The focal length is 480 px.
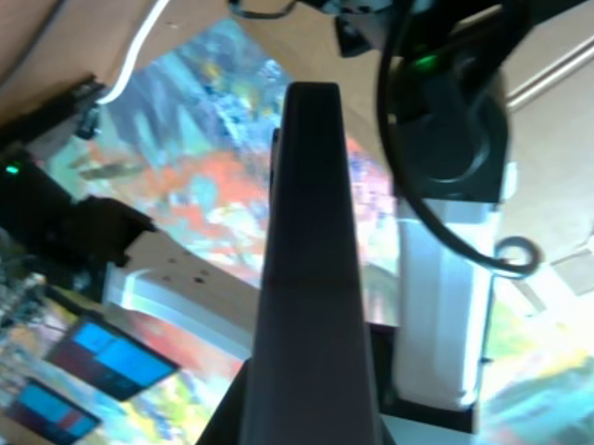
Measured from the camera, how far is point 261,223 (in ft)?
3.767

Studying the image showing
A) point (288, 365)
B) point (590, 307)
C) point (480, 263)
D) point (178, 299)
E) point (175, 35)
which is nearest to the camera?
point (288, 365)

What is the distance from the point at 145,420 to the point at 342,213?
98.70 inches

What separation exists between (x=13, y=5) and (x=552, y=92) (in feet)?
2.355

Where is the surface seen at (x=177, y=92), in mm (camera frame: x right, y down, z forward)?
(-259, -281, 1009)

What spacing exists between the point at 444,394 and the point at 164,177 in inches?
37.97

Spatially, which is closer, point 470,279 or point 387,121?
point 387,121

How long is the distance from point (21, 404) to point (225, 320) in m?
2.217

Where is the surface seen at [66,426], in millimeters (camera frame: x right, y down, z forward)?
(-1031, 913, 2078)

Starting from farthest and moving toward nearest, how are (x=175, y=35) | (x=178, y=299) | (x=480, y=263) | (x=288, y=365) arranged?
(x=175, y=35) → (x=178, y=299) → (x=480, y=263) → (x=288, y=365)

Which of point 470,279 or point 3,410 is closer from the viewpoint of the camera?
point 470,279

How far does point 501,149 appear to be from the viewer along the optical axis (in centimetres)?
23.9

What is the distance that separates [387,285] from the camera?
1094 mm

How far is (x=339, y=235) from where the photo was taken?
82 millimetres

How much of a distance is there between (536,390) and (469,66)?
1.148 metres

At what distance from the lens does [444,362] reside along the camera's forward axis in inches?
13.39

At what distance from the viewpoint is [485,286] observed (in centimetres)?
30.5

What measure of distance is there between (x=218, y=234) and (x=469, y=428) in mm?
951

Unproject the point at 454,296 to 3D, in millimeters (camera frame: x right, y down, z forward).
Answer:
(100, 47, 308)

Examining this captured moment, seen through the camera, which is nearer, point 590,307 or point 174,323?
point 174,323

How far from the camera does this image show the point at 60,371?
183.3cm

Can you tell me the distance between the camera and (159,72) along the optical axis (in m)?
0.991

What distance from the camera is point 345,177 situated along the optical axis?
9.5 centimetres
